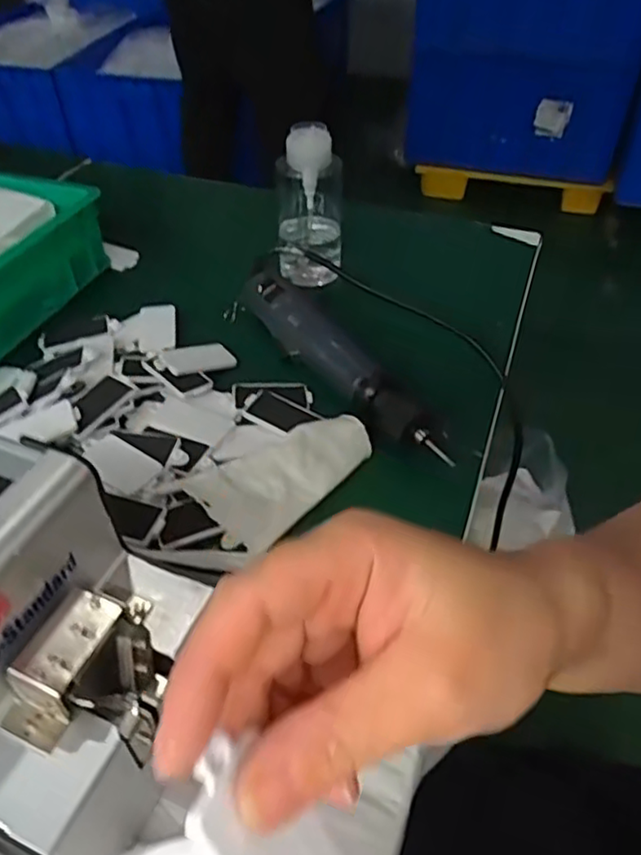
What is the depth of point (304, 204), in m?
0.59
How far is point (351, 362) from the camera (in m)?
0.52
